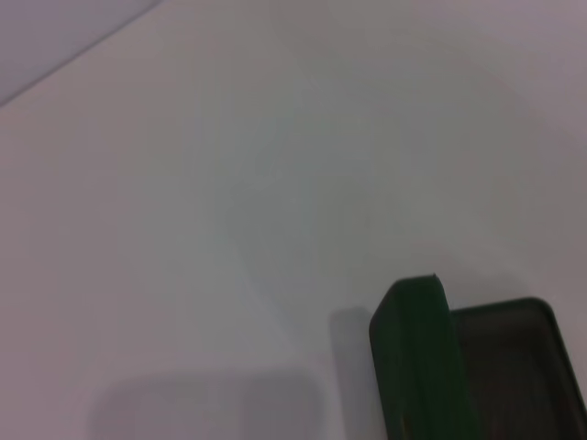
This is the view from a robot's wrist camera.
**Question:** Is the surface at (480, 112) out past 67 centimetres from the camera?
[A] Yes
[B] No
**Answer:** [B]

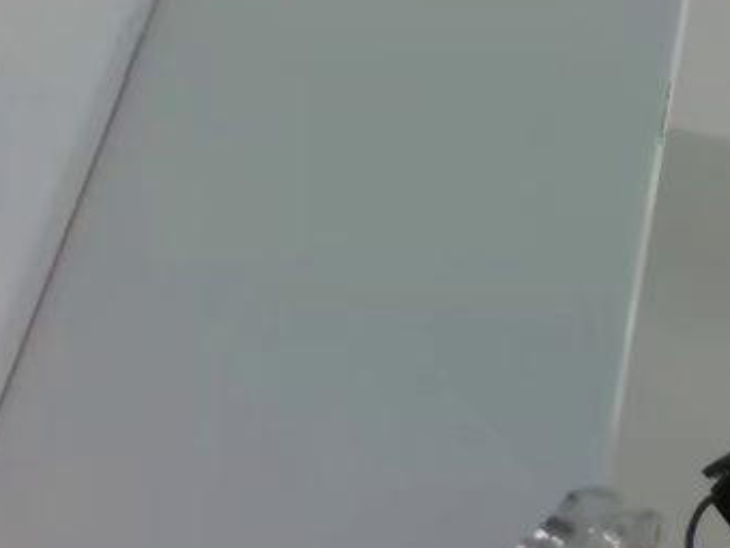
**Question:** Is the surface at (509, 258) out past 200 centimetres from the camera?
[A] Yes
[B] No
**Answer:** [B]

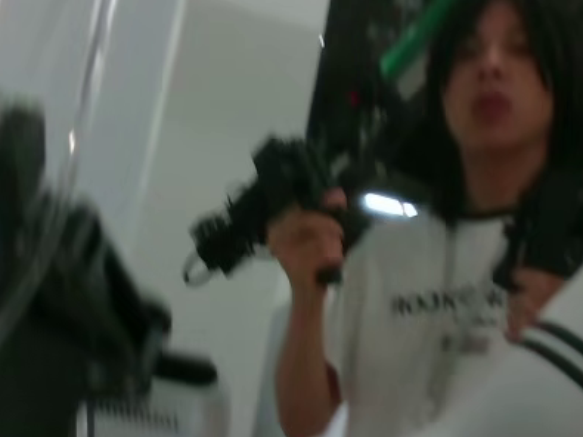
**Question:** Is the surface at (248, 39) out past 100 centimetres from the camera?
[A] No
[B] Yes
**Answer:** [B]

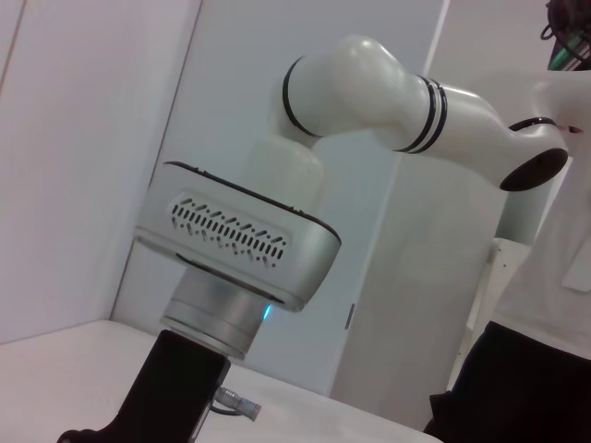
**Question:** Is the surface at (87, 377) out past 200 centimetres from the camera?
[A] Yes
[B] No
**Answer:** [B]

